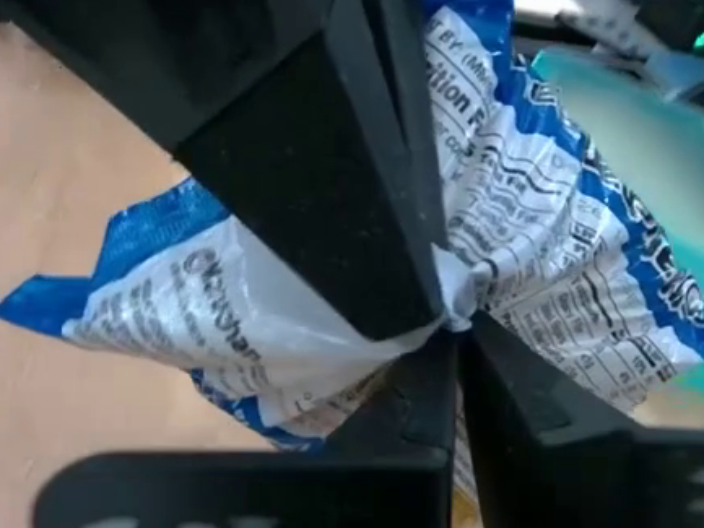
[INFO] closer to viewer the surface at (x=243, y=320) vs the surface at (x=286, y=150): The surface at (x=286, y=150)
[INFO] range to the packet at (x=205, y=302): 101 mm
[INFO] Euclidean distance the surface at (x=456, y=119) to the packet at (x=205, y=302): 57 mm
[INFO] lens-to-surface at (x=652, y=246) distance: 111 mm
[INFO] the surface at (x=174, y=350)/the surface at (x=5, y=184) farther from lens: The surface at (x=5, y=184)
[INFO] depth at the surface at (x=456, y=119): 93 mm
